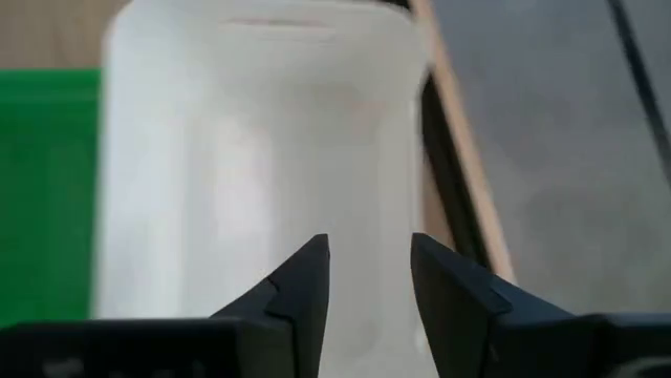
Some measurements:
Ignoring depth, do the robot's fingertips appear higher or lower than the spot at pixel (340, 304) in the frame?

Higher.

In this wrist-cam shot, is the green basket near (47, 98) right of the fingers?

No.

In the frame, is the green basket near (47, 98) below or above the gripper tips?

Above.

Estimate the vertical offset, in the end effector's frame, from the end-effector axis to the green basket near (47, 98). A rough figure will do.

Up: 0.03 metres.

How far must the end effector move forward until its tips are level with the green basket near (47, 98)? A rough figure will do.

Approximately 0.13 metres.

